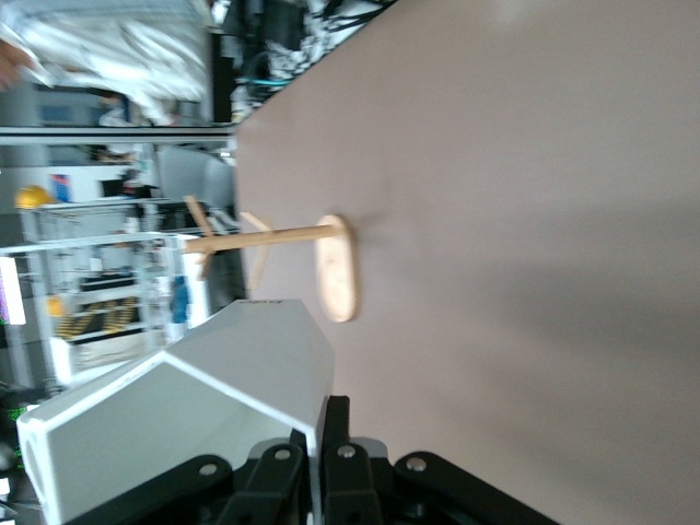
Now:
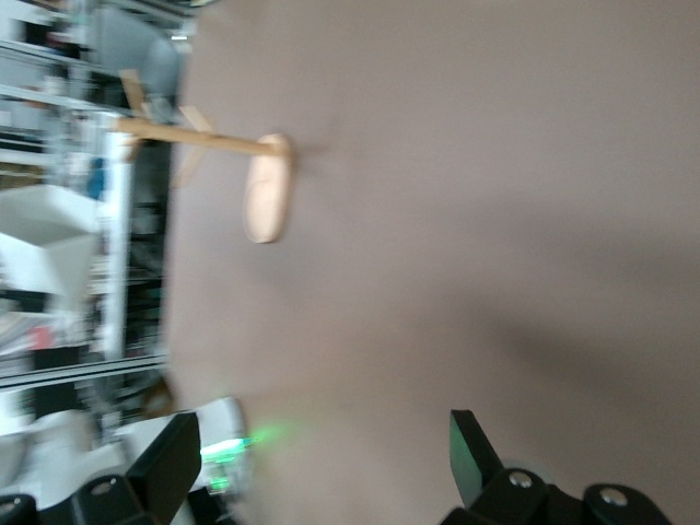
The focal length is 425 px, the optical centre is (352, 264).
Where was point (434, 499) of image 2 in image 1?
out of view
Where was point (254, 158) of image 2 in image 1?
[317, 241]
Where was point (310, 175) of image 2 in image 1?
[373, 245]
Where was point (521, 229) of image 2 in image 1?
[620, 244]
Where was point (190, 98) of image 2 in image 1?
[244, 204]
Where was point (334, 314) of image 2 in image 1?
[433, 380]
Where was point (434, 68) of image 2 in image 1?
[470, 109]
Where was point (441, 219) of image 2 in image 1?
[523, 255]
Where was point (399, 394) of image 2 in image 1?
[532, 456]
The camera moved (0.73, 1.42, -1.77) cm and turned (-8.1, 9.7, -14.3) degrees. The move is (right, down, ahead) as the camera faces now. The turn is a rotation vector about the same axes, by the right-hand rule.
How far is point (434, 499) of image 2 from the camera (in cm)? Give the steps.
In image 1: out of view, so can't triangulate
Depth by eye ≈ 51.5 cm
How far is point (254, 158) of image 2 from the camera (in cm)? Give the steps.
In image 1: (317, 241)
Lens distortion: small
Corrected for the turn = (317, 241) rotated by (8.1, -9.7, 14.3) degrees = (257, 161)
Shift in x = 257 − 254 = 3 px, too small to triangulate
Depth by eye ≈ 91.9 cm
